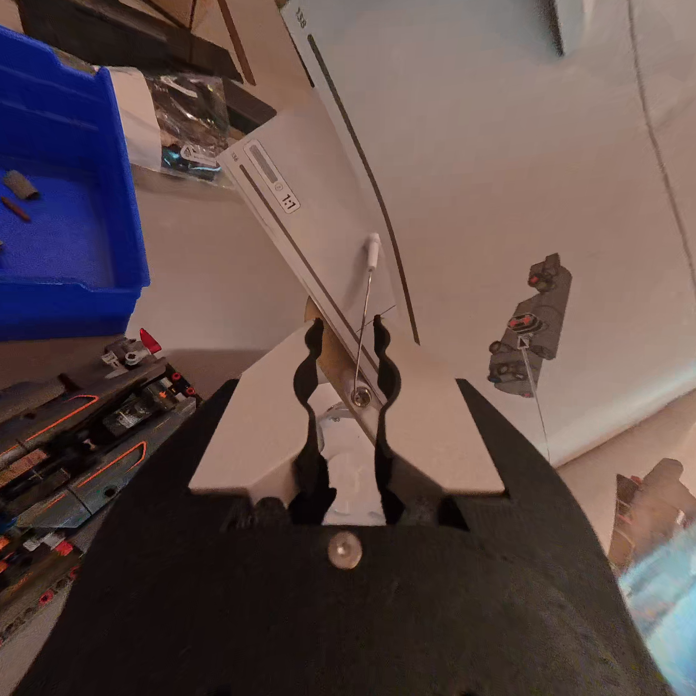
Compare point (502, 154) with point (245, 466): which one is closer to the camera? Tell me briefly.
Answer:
Point (245, 466) is nearer the lens.
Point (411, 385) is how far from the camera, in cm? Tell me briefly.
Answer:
Somewhere near 9.1 centimetres.
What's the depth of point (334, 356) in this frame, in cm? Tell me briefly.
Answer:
Point (334, 356) sits about 17.8 centimetres away.
